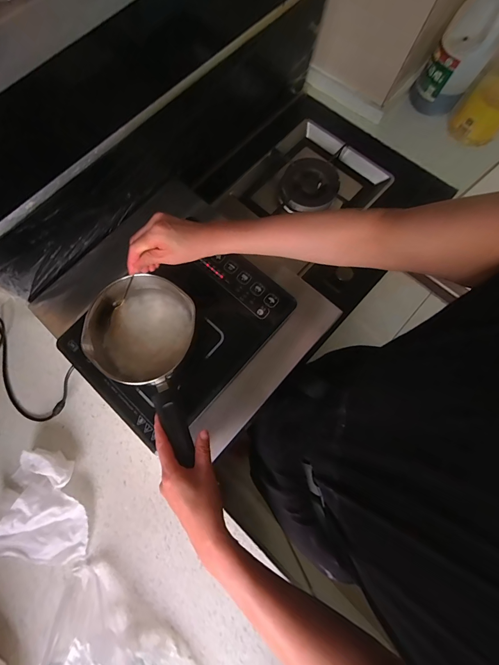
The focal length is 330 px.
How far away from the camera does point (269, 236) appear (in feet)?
1.425

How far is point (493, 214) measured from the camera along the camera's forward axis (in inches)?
10.89

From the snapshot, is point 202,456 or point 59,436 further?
point 59,436

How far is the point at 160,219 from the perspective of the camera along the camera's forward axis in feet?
1.309

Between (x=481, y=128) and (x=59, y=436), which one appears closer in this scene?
(x=59, y=436)

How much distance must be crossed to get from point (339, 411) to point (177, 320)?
0.977 ft

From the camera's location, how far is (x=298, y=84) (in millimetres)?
882

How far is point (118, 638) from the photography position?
0.564 meters

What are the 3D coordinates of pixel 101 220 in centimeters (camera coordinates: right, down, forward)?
(-30.9, -23.5, 62.3)

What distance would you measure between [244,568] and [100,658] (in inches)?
14.09

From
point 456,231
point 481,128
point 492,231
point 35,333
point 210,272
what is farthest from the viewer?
point 481,128

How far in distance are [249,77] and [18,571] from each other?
1.218 m

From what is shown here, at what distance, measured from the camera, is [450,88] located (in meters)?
0.853

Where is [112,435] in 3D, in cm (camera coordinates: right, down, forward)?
(-28.6, 20.4, 65.4)

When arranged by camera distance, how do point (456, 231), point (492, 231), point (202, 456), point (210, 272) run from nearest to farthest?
point (492, 231), point (456, 231), point (202, 456), point (210, 272)

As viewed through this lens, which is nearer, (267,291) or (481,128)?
(267,291)

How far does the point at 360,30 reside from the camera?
2.959ft

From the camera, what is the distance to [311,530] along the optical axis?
18.67 inches

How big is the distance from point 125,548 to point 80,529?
92 millimetres

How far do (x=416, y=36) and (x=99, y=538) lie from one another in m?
1.417

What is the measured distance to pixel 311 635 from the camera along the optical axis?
0.362 meters

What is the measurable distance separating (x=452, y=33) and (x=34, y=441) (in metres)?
1.331

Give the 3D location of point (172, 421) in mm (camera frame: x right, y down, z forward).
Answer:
(-109, 117, 444)
